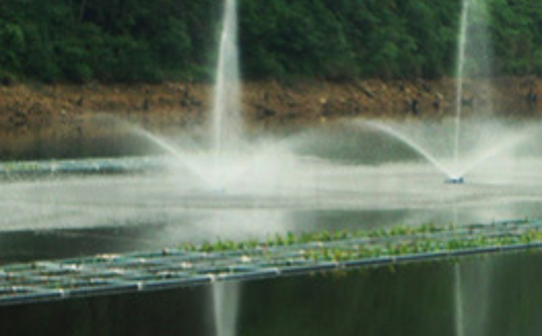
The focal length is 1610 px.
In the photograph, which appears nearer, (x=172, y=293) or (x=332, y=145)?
(x=172, y=293)

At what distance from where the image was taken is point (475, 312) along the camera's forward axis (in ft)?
56.4

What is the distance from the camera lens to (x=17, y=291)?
17575mm

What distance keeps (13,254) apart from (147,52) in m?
43.9

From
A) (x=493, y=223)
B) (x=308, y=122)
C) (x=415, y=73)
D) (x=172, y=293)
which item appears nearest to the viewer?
(x=172, y=293)

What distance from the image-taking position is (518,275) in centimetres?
1980

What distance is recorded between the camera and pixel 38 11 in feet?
204

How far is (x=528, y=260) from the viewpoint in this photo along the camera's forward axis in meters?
21.1

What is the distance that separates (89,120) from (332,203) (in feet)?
99.5

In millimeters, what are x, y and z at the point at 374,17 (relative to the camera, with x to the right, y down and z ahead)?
(4938, -7216, 77228)

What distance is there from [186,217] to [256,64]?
1701 inches

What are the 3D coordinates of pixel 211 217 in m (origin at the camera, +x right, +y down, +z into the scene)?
(-0.95, 0.78, 25.40)

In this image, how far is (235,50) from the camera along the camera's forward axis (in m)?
66.2

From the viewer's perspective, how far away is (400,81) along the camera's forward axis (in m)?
75.4

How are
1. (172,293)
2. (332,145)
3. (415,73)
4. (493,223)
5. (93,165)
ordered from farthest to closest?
(415,73) > (332,145) > (93,165) > (493,223) > (172,293)

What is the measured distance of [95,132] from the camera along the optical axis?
50686mm

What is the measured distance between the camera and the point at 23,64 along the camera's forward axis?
59856 millimetres

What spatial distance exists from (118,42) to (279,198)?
116 ft

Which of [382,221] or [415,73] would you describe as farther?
[415,73]

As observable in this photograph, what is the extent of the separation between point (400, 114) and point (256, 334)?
53425mm

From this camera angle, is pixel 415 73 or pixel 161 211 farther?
pixel 415 73

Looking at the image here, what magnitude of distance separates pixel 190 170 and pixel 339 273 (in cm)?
1538

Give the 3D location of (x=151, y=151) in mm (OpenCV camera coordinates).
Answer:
(-3081, -425, 41309)
